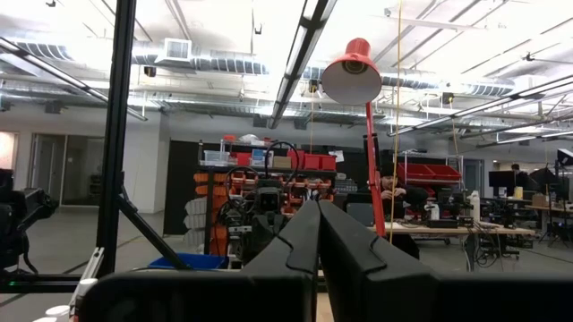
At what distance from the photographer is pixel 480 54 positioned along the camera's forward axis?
3.666 m

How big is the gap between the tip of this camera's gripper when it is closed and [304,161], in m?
2.190

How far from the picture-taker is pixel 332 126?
197.55 inches

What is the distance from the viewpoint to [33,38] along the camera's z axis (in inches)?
127.76

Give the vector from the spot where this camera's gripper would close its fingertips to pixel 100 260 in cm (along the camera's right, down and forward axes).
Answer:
(-45.0, 21.1, 56.5)

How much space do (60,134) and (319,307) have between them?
580.4 centimetres

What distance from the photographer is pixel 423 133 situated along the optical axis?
505.4cm

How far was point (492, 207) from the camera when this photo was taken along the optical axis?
2.633 metres

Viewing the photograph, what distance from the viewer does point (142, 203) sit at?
4768 mm

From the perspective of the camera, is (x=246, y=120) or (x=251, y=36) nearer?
(x=251, y=36)

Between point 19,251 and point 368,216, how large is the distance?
2.029 meters

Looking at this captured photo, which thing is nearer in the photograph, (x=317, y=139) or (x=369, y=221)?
(x=369, y=221)

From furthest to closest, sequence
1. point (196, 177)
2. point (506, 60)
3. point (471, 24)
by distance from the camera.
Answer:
1. point (506, 60)
2. point (471, 24)
3. point (196, 177)

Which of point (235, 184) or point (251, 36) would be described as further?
point (251, 36)

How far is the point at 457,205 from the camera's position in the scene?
275.0cm

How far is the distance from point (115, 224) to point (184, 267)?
20.0cm

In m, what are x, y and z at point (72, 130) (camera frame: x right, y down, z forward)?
(-3.651, -0.555, 4.881)

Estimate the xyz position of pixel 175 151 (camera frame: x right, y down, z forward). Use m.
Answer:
(-1.489, -0.148, 3.813)

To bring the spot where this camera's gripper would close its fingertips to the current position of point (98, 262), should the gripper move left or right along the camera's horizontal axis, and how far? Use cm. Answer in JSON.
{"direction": "left", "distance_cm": 45.2}

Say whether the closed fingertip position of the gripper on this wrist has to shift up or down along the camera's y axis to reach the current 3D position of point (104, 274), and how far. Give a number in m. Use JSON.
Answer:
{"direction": "down", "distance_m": 0.247}

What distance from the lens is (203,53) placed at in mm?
3416

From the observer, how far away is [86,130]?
4904 mm

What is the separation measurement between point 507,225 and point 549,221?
8.990 feet

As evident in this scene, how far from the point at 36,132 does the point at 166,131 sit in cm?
213.6

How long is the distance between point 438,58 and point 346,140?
1837 mm

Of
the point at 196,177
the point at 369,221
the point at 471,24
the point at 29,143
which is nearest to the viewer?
the point at 369,221

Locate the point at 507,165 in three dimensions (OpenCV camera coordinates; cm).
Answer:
(373.5, 3.7, 491.3)
